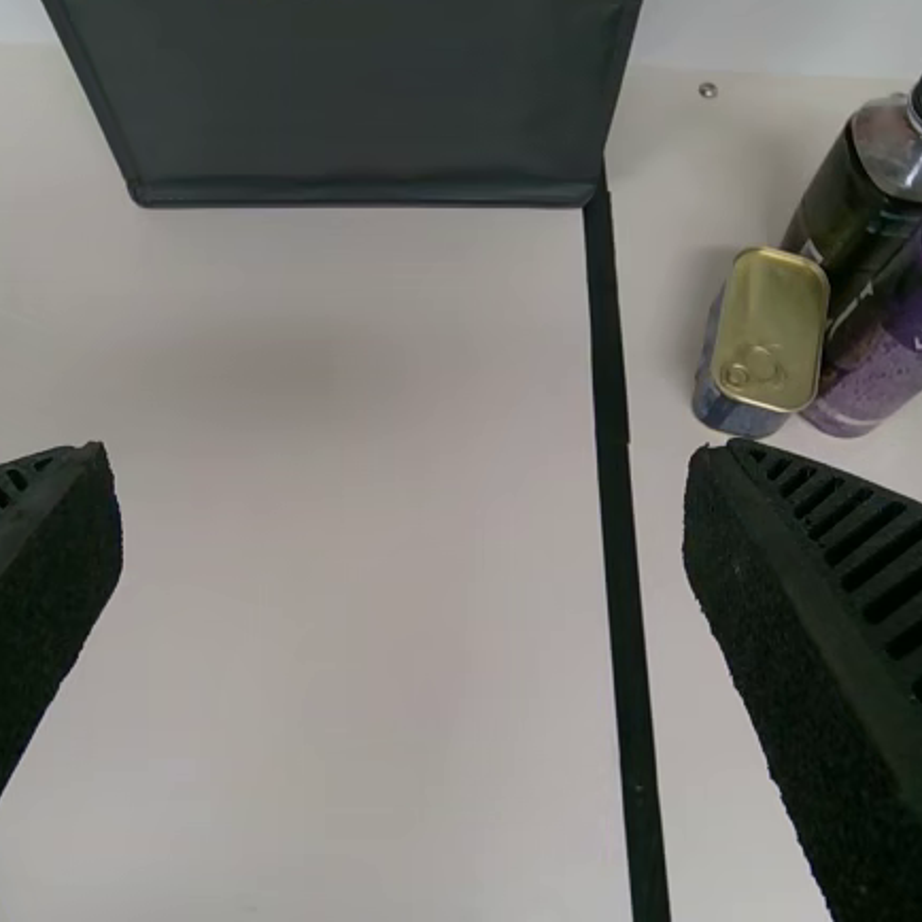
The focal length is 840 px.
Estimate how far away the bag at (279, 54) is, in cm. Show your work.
Actual span ≈ 28.1 cm
Edge pixels: (69, 54), (625, 54)
Apparent span = 625 - 69 = 556 px
Depth = focal length × actual span / apparent span = 840 × 28.1 / 556 = 42.5 cm
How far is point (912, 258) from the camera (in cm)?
36.7
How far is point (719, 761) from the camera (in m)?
0.402
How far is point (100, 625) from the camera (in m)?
0.416
